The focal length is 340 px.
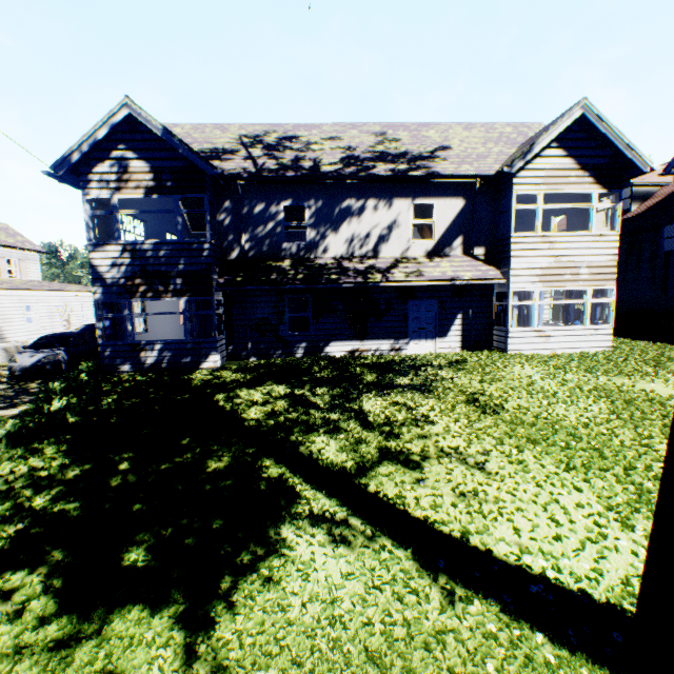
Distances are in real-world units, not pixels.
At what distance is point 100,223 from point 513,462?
15.2m

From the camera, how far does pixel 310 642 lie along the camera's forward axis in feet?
10.9

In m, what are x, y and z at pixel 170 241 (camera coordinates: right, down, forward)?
(-5.81, -3.32, 11.73)

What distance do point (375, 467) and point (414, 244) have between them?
32.2ft

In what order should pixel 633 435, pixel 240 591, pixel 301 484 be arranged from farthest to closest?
pixel 633 435 → pixel 301 484 → pixel 240 591

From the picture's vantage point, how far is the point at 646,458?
6.13m

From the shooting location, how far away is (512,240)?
12.4m

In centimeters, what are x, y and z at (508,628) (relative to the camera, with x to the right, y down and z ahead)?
(176, 299, 346)

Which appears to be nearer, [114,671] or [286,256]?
[114,671]

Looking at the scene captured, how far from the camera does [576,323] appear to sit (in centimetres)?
1331

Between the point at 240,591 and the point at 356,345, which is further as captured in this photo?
the point at 356,345

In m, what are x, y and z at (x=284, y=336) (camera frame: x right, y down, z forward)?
(-2.09, -0.02, 13.48)

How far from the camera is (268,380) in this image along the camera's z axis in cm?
1052

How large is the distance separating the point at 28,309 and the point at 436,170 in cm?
2547

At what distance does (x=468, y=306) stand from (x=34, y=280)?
1300 inches

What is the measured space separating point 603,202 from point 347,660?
17150mm

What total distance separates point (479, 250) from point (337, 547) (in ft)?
40.9

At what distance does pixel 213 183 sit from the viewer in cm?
1247

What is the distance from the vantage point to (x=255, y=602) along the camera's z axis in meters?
3.69

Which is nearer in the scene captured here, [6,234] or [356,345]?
[356,345]

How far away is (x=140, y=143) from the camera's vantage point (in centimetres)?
1134

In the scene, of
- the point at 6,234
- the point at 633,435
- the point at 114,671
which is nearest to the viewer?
the point at 114,671

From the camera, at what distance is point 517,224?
63.8ft
